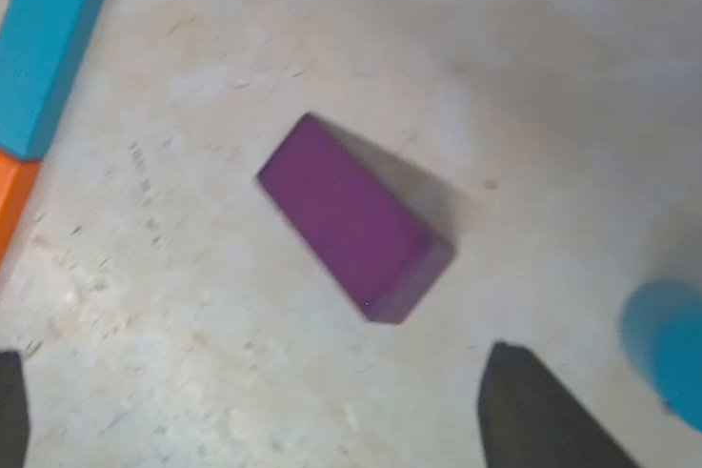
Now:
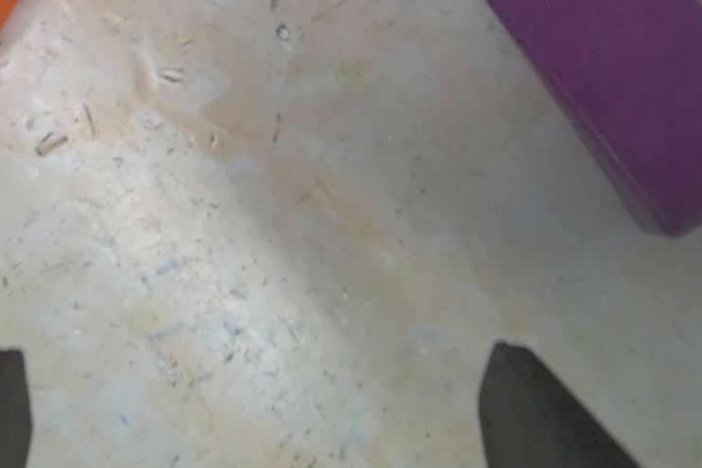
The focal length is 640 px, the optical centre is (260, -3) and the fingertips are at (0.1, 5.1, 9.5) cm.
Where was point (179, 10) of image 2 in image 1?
[97, 241]
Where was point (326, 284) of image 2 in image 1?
[215, 409]
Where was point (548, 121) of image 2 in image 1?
[321, 263]
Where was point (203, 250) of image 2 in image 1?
[134, 403]
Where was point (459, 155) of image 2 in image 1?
[276, 298]
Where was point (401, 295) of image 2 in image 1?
[261, 406]
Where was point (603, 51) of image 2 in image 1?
[323, 214]
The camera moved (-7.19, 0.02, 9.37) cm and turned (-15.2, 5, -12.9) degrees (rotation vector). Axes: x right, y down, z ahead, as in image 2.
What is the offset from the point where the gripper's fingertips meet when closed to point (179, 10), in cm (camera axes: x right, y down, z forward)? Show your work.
Same point in image 1: (97, 241)
Lens distortion: small
Without the rotation = (97, 241) rotated by (15.2, -5, 12.9) degrees = (16, 19)
Parallax in x = 16 - 179 = -163 px
Pixels from centre = 16 - 260 = -244 px
Depth = (focal length * move right - pixels from centre * move ahead) / parallax = (640 * (-7.19) - (-244) * 9.37) / (-163) = (-4601.6 - (-2286.28)) / (-163) = -2315.32 / (-163) = 14.2 cm
Right of the camera = (x - centre x) * depth / focal length = (179 - 260) * 14.2 / 640 = -1.8 cm
Down from the camera = (y - centre y) * depth / focal length = (10 - (-3)) * 14.2 / 640 = 0.3 cm
From the fingertips = (right, down, depth) - fingertips = (-1.8, 0.3, 14.2) - (0.1, 5.1, 9.5) = (-1.9, -4.8, 4.7) cm
Between the fingers? no
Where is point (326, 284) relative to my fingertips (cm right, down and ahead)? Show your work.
Same point in image 1: (215, 409)
Lens distortion: small
Without the rotation = (215, 409) rotated by (15.2, -5, 12.9) degrees = (103, 181)
Parallax in x = 103 - 326 = -223 px
Pixels from centre = 103 - 260 = -157 px
Depth = (focal length * move right - pixels from centre * move ahead) / parallax = (640 * (-7.19) - (-157) * 9.37) / (-223) = (-4601.6 - (-1471.09)) / (-223) = -3130.51 / (-223) = 14.0 cm
Right of the camera: about 1.4 cm
Down from the camera: about 5.8 cm
From the fingertips = (right, down, depth) - fingertips = (1.4, 5.8, 14.0) - (0.1, 5.1, 9.5) = (1.3, 0.7, 4.5) cm
Between the fingers? no
